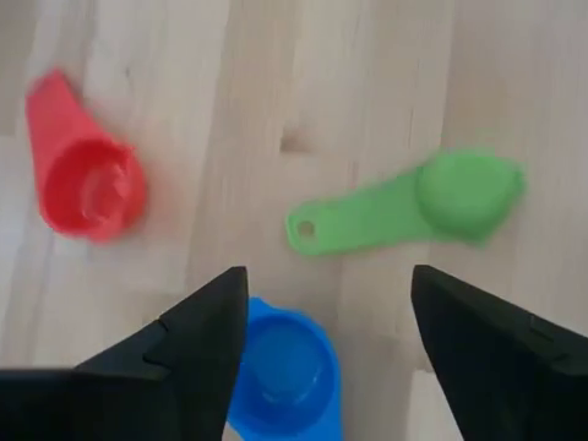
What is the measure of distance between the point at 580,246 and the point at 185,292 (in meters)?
0.23

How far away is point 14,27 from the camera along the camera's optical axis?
0.942 feet

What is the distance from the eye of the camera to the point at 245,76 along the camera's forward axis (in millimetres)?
254

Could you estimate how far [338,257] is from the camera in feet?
0.76

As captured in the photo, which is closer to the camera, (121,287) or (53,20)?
(121,287)

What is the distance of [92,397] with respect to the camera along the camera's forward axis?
0.122 feet

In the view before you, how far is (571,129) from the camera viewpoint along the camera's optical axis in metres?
0.22

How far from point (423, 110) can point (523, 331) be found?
0.19 metres

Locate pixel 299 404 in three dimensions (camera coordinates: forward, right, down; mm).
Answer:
(220, 3, 103)

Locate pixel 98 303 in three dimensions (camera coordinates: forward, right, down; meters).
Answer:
(0.250, -0.124, 0.052)

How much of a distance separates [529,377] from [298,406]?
0.590ft

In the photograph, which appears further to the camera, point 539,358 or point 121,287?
point 121,287

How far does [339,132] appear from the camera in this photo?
24.1 cm

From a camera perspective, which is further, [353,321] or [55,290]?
[55,290]

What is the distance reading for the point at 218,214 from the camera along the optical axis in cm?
24.5

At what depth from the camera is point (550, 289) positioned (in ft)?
0.69

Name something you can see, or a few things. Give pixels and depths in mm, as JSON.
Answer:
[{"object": "dark blue cup", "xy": [284, 365], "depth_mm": 227}]

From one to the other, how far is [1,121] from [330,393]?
287 millimetres
